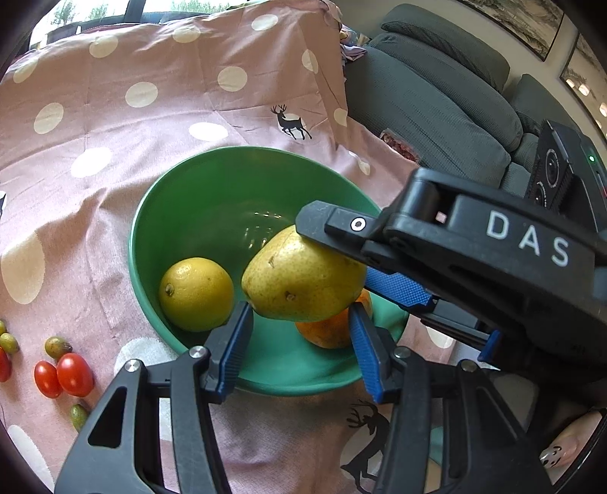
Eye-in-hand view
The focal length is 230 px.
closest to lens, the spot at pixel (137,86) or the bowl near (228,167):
The bowl near (228,167)
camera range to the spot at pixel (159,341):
4.5 inches
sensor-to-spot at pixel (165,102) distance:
12.3 inches
